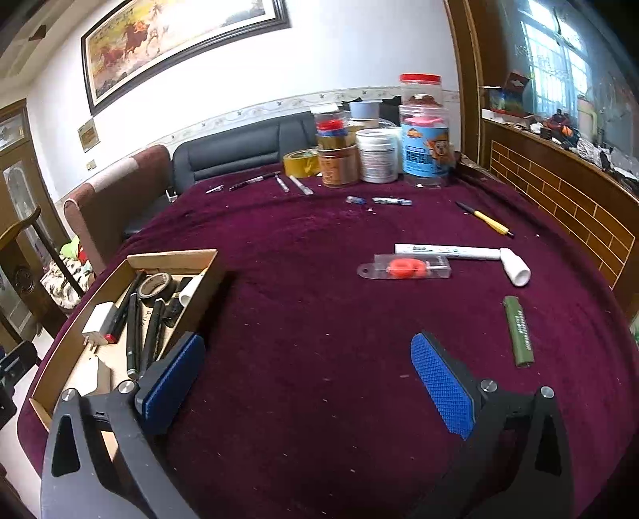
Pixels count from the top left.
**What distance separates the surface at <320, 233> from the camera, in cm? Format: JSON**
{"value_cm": 34.9}

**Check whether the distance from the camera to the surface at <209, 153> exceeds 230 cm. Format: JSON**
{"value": false}

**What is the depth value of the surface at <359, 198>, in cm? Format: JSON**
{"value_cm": 40.6}

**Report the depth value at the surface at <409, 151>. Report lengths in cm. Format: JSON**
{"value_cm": 39.8}

